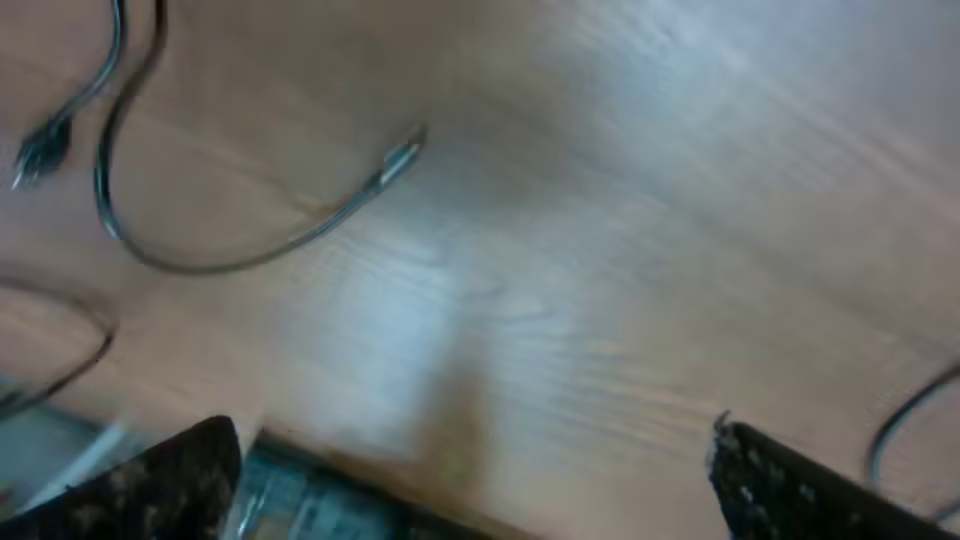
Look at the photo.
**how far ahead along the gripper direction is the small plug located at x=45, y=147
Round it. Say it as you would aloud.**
Eight inches.

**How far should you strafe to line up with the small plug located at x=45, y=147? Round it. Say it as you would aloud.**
Left by ten inches.

